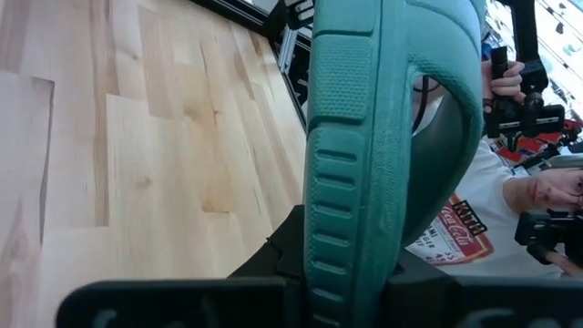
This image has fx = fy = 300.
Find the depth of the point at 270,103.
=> approximately 532mm
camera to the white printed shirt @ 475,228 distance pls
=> approximately 754mm
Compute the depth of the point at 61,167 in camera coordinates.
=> approximately 255mm
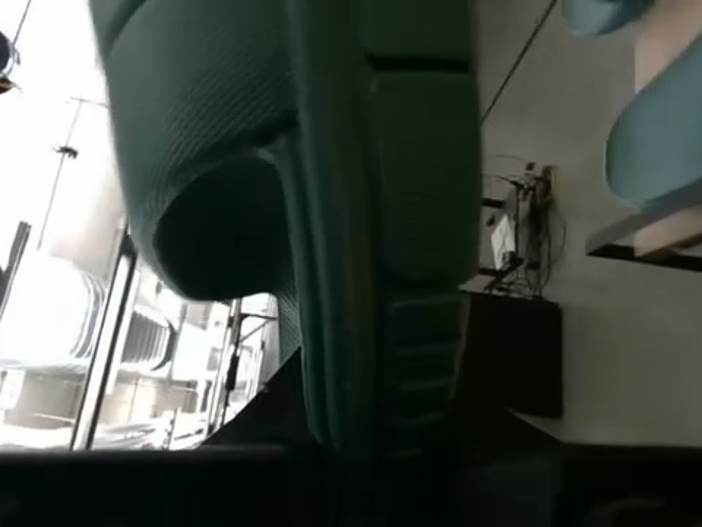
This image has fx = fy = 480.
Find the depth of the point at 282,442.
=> approximately 59mm
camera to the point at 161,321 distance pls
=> approximately 3995mm
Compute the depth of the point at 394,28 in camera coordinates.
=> approximately 62mm
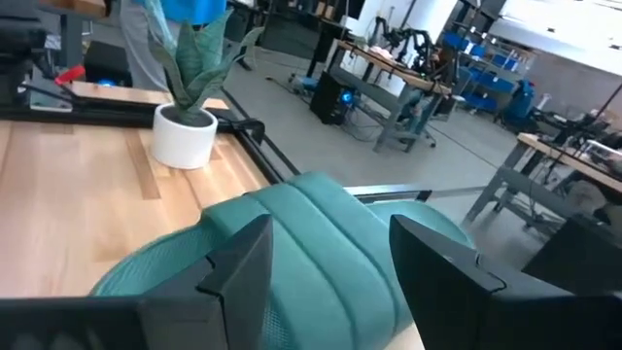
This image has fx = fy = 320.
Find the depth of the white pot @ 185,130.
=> approximately 478mm
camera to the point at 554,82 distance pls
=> approximately 4420mm
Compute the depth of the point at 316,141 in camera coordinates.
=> approximately 3134mm
